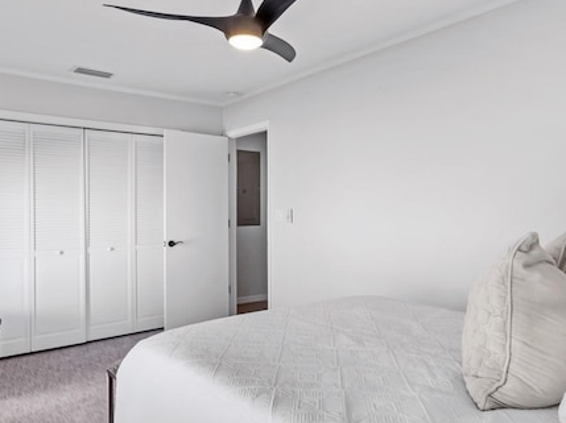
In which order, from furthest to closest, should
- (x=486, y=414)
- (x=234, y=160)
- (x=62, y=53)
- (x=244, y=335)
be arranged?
(x=234, y=160) → (x=62, y=53) → (x=244, y=335) → (x=486, y=414)

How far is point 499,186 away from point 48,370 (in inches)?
136

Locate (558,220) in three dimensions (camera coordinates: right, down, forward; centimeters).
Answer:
(143, 5, 243)

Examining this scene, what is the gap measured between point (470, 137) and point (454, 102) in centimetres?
26

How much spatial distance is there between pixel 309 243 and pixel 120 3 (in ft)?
7.38

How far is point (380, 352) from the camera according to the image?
173cm

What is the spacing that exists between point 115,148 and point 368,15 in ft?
8.90

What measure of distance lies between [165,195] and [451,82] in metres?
2.77

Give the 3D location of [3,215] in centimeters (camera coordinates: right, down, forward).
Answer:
(-230, 4, 383)

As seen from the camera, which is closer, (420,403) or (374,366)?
(420,403)

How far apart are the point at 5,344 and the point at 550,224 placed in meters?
4.08

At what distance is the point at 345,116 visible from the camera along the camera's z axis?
366 cm

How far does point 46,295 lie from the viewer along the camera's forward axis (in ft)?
13.3

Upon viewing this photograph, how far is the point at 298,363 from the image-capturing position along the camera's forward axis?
162 cm

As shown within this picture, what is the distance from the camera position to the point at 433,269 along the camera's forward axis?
9.90 feet

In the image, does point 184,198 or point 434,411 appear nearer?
point 434,411

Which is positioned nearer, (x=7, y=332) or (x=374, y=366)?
(x=374, y=366)

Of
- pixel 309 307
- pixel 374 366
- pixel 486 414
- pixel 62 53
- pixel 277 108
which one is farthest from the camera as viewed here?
pixel 277 108

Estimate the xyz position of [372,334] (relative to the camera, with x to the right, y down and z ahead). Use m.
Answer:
(0.39, 0.53, 1.99)

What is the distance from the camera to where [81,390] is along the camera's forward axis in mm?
3148

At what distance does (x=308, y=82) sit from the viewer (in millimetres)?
4015

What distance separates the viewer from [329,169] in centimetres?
380

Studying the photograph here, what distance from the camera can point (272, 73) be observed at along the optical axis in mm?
4035
